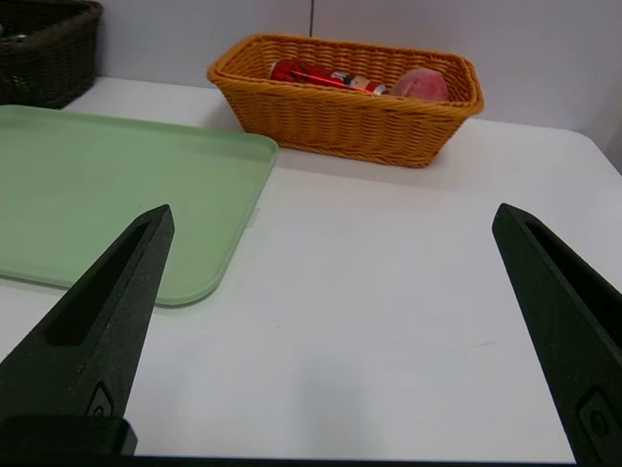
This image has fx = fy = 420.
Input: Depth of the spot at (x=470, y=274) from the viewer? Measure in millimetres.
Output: Approximately 355 mm.
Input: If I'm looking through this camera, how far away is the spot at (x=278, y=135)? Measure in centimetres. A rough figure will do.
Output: The depth is 50 cm.
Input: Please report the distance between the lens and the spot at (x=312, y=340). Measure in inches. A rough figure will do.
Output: It's roughly 11 in from the lens.
